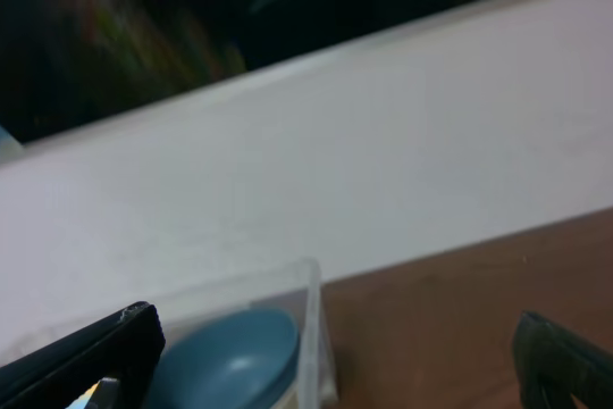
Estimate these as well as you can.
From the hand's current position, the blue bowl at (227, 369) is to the left.
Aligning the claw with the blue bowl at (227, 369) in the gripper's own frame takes 118mm left and 269mm down.
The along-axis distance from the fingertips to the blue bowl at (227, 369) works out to 223mm.
